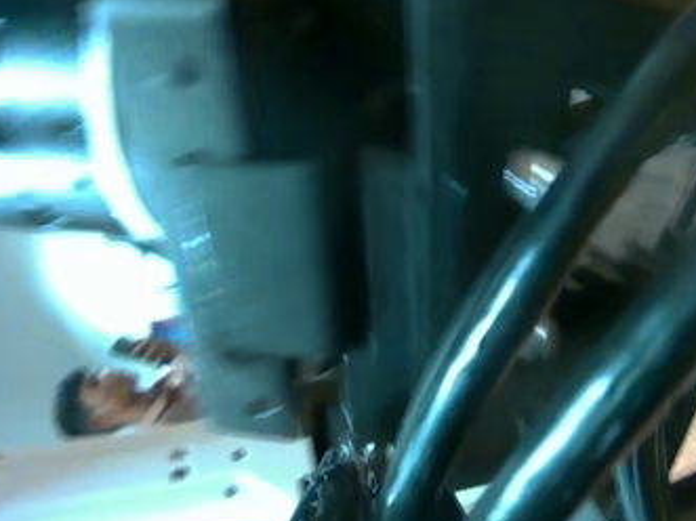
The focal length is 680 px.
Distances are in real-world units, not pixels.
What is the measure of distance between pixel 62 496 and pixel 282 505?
0.106 m

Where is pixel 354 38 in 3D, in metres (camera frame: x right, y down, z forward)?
(0.001, -0.024, 0.074)

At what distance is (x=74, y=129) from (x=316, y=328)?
50 mm

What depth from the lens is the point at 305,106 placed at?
7.1cm

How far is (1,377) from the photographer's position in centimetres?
303.2

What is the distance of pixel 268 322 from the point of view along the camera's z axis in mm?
80

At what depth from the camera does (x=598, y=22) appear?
0.062 meters

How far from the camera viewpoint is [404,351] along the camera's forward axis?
0.291 feet

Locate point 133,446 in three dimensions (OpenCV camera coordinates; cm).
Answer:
(-10.9, 9.5, 36.2)

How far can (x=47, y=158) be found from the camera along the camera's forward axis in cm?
10.6

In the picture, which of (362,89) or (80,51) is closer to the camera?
(362,89)

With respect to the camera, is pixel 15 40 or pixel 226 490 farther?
pixel 226 490

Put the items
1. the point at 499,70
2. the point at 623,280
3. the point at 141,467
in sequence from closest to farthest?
the point at 499,70, the point at 623,280, the point at 141,467

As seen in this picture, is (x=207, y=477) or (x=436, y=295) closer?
(x=436, y=295)

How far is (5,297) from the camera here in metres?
3.025

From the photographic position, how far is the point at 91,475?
35.0 centimetres

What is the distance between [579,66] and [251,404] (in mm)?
56

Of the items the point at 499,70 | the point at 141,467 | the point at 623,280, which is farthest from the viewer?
the point at 141,467

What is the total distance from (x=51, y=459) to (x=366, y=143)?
13.28 inches

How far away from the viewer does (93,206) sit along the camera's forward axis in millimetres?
109

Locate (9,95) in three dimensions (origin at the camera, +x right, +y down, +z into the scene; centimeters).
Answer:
(-4.9, -2.4, 10.2)

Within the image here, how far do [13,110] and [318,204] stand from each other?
2.21 inches
